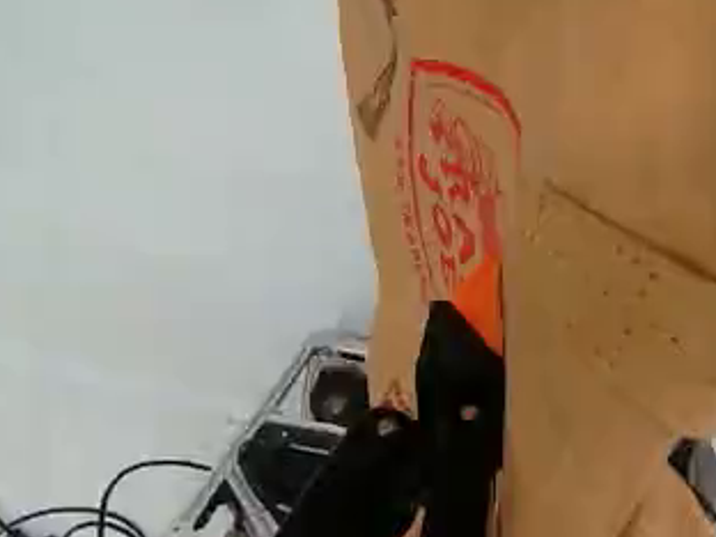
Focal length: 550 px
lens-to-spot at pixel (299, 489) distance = 0.763 metres
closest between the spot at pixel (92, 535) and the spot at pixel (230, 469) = The spot at pixel (230, 469)
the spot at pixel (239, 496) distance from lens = 0.716 metres
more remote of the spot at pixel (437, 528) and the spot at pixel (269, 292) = The spot at pixel (269, 292)
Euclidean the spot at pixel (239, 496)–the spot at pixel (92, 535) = 0.836 metres
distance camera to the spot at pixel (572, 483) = 0.110 metres
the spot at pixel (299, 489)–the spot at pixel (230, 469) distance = 0.086 metres
